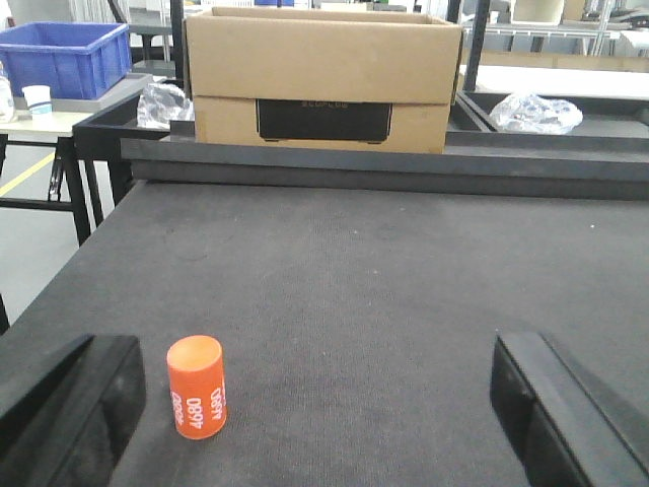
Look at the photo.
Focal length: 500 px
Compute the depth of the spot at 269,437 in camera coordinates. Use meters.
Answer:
0.441 m
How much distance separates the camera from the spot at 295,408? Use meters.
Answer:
0.471 m
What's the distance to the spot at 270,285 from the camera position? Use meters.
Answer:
0.644 m
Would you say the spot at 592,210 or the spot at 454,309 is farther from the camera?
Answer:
The spot at 592,210
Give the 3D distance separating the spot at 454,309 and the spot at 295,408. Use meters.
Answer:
0.247 m
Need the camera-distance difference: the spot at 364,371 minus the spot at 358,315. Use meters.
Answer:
-0.083 m
